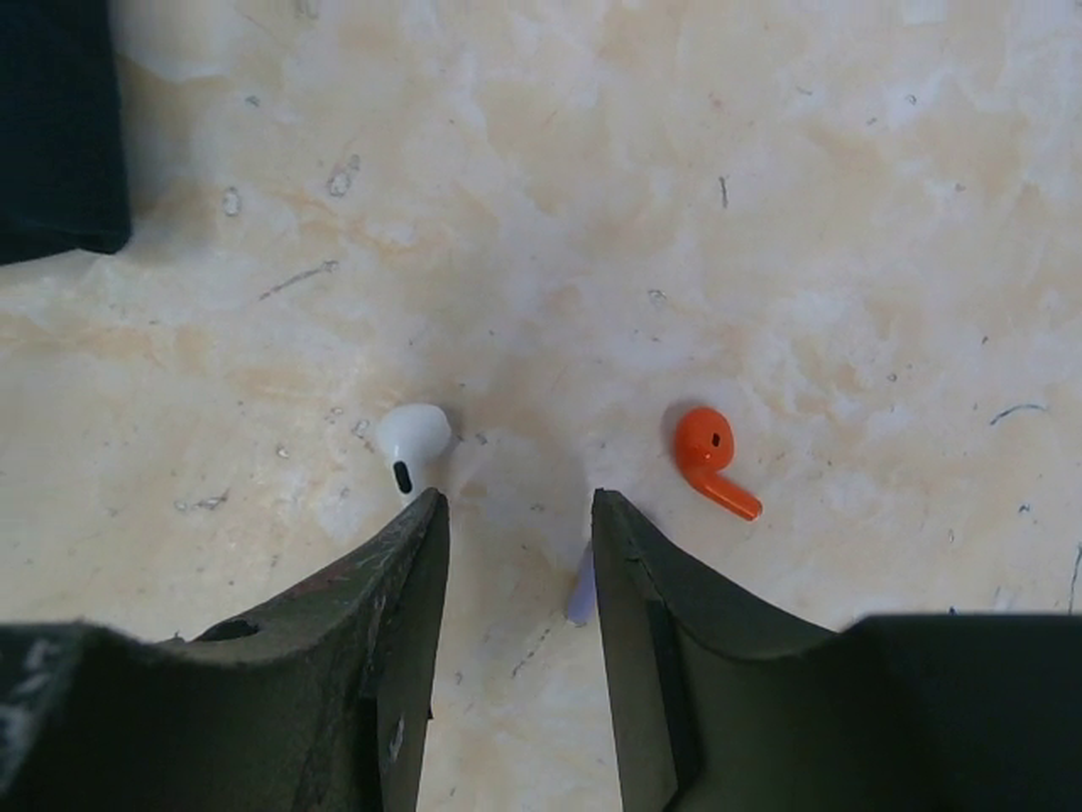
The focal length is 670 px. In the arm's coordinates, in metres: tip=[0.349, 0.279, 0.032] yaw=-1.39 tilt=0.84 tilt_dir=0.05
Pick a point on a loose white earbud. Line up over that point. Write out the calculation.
Loose white earbud: at (409, 445)
Going straight down, the gripper lands at: (517, 491)
Offset right in the picture ~ -0.026 m
Offset up in the picture ~ 0.012 m
Picture right, in the arm's axes = (cos(yaw), sin(yaw)) = (cos(-1.39), sin(-1.39)) = (0.180, -0.984)
Picture up, in the arm's axes = (-sin(yaw), cos(yaw)) = (0.984, 0.180)
Move = offset right * picture right + offset up * picture up = -0.026 * (0.180, -0.984) + 0.012 * (0.984, 0.180) = (0.007, 0.028) m
Target = tip + move = (0.349, 0.279) + (0.007, 0.028) = (0.356, 0.307) m
Distance to move = sqrt(0.007**2 + 0.028**2) = 0.029 m
Lined up already (within 0.02 m)? 0.029 >= 0.02, so no
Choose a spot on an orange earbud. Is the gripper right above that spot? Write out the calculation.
Orange earbud: at (709, 455)
Going straight down, the gripper lands at: (517, 491)
Offset right in the picture ~ 0.044 m
Offset up in the picture ~ 0.009 m
Picture right, in the arm's axes = (cos(yaw), sin(yaw)) = (cos(-1.39), sin(-1.39)) = (0.180, -0.984)
Picture up, in the arm's axes = (-sin(yaw), cos(yaw)) = (0.984, 0.180)
Move = offset right * picture right + offset up * picture up = 0.044 * (0.180, -0.984) + 0.009 * (0.984, 0.180) = (0.017, -0.042) m
Target = tip + move = (0.349, 0.279) + (0.017, -0.042) = (0.366, 0.237) m
Distance to move = sqrt(0.017**2 + (-0.042)**2) = 0.045 m
Lined up (within 0.02 m)? 0.045 >= 0.02, so no
